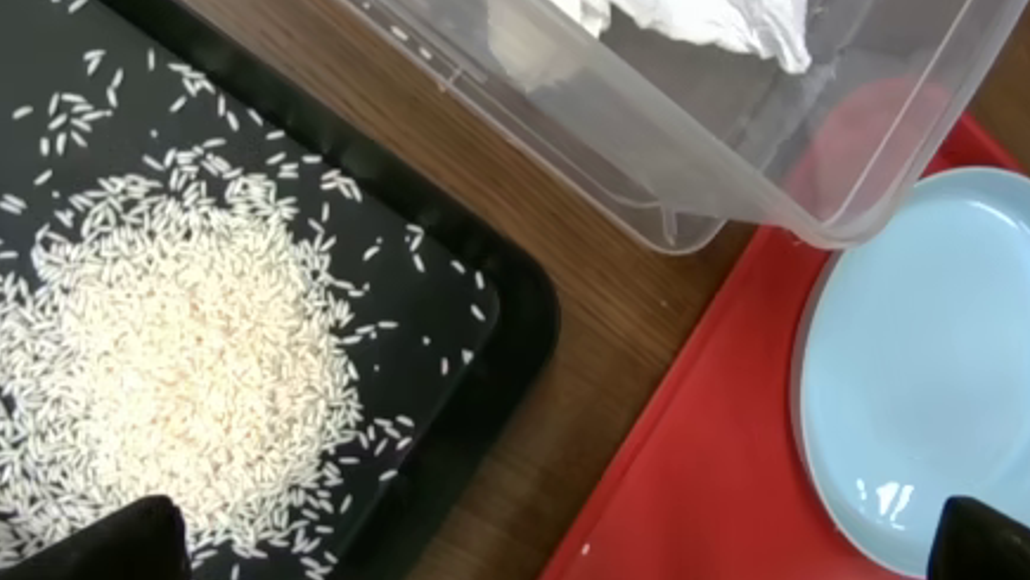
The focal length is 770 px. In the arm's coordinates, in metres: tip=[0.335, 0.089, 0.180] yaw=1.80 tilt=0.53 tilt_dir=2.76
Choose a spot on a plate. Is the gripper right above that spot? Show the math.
Plate: at (955, 346)
Going straight down, the gripper lands at: (391, 345)
Gap right in the picture ≈ 0.260 m
Gap up in the picture ≈ -0.009 m
Picture right, in the arm's axes = (cos(yaw), sin(yaw)) = (cos(1.80), sin(1.80)) = (-0.227, 0.974)
Picture up, in the arm's axes = (-sin(yaw), cos(yaw)) = (-0.974, -0.227)
Move = gap right × picture right + gap up × picture up = 0.260 × (-0.227, 0.974) + (-0.009) × (-0.974, -0.227) = (-0.050, 0.255) m
Goal = tip + move = (0.335, 0.089) + (-0.050, 0.255) = (0.285, 0.344) m
Distance to move = √((-0.050)² + 0.255²) = 0.260 m
Lined up (within 0.02 m)? 0.260 ≥ 0.02, so no
